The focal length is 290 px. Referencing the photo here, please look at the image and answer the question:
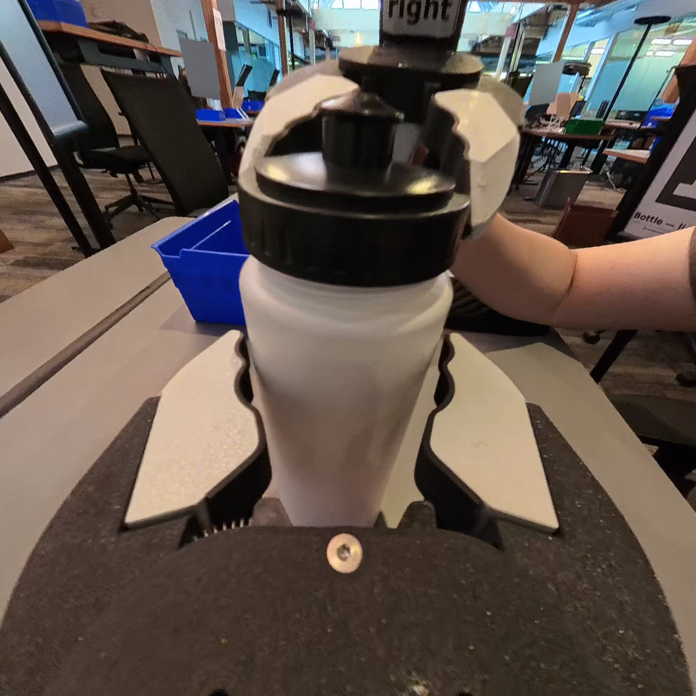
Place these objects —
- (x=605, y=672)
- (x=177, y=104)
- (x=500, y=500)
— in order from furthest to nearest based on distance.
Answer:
(x=177, y=104), (x=500, y=500), (x=605, y=672)

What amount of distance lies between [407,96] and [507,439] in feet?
0.529

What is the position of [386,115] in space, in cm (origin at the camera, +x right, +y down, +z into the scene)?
(0.9, -5.4, 6.8)

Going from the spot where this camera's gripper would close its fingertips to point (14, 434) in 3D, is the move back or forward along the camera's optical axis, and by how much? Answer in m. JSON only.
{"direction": "forward", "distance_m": 0.104}

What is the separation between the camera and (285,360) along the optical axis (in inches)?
3.59

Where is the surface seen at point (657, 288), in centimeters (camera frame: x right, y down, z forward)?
(30.2, -5.8, 28.5)

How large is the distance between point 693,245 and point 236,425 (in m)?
0.408

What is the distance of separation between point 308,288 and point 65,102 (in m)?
1.049

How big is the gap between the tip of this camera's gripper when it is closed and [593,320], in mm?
341

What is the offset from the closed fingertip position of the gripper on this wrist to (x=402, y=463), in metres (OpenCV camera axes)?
(0.046, 0.104, 0.099)

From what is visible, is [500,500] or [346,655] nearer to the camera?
[346,655]

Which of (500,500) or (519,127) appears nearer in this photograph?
(500,500)

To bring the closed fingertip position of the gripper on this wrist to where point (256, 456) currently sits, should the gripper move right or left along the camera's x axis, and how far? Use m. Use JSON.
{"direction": "left", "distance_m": 0.021}

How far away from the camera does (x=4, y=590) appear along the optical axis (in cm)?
17.1

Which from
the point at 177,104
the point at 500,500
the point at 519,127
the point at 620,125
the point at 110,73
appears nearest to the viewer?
the point at 500,500

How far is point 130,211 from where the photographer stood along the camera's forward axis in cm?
290.5

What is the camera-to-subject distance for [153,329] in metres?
0.366

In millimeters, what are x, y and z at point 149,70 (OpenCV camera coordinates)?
(-1384, -1935, 2033)

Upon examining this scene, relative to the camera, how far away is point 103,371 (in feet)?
1.009

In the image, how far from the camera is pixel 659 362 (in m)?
1.485

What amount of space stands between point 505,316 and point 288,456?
363mm

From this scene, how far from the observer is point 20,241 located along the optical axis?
229.7 centimetres

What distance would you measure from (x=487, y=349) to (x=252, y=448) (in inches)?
13.99

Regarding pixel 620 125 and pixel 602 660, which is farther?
pixel 620 125

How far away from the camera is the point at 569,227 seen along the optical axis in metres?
2.665

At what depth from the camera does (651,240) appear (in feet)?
0.985

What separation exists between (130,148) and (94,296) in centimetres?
299.9
